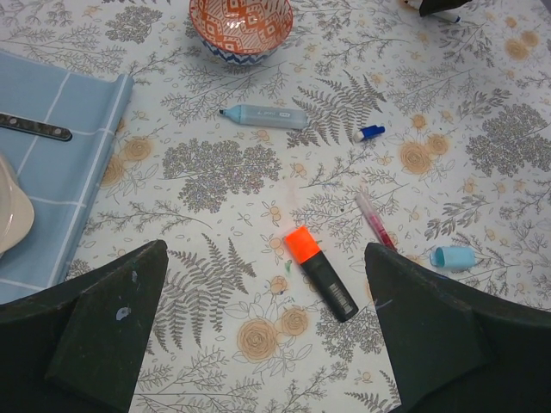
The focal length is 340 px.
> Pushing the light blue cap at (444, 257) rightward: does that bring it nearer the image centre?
no
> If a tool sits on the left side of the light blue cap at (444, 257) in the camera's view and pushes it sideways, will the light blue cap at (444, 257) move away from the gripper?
yes
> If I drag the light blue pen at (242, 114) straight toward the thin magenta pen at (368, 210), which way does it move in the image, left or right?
right
